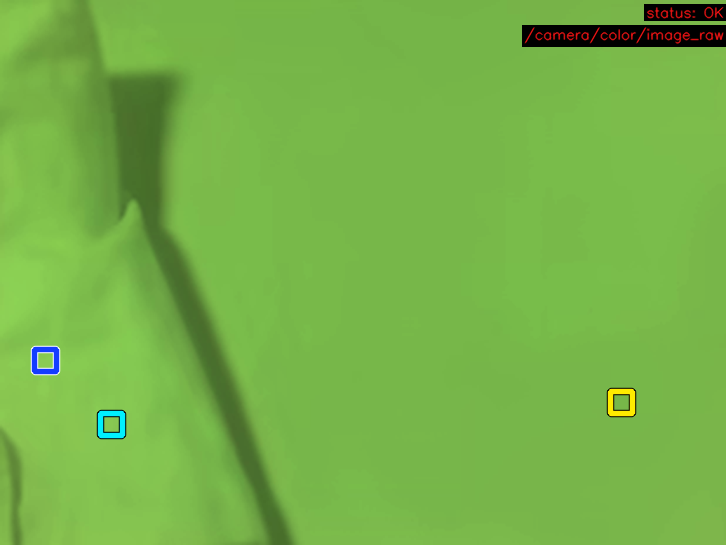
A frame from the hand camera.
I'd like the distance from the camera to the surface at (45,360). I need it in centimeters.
43 centimeters.
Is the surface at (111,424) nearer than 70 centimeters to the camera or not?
Yes.
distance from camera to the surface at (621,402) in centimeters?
That's 43 centimeters.
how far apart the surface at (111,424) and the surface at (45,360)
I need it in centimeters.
The distance is about 3 centimeters.
